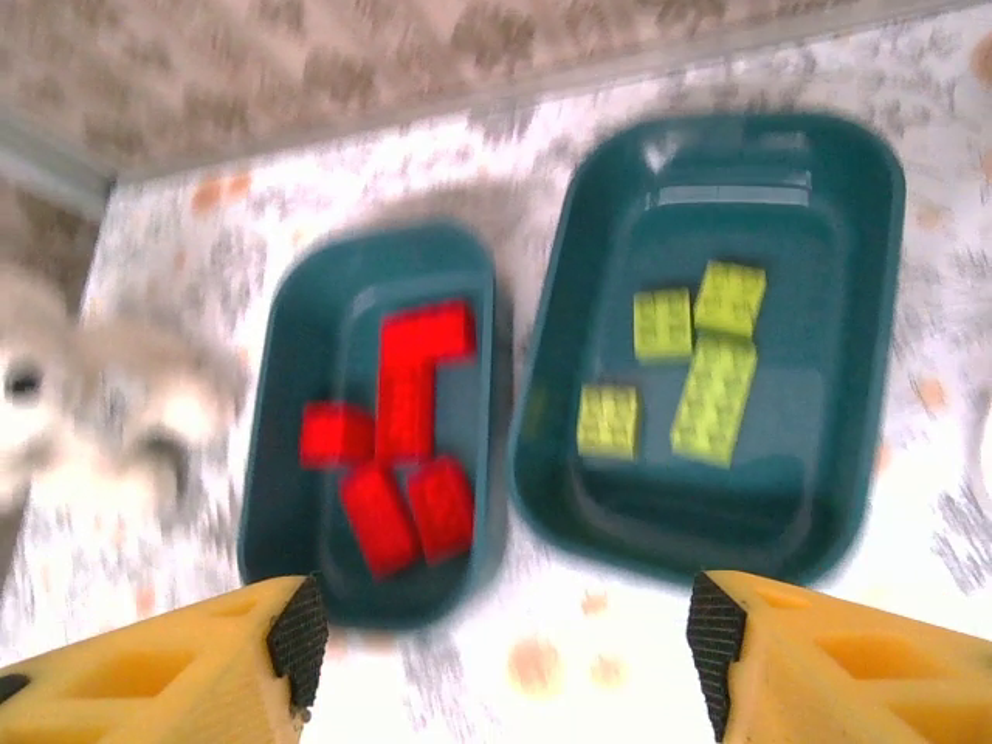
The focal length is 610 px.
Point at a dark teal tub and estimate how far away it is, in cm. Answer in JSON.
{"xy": [794, 194], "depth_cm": 34.3}
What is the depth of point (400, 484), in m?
0.40
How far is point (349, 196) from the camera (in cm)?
49.9
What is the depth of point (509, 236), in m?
0.43
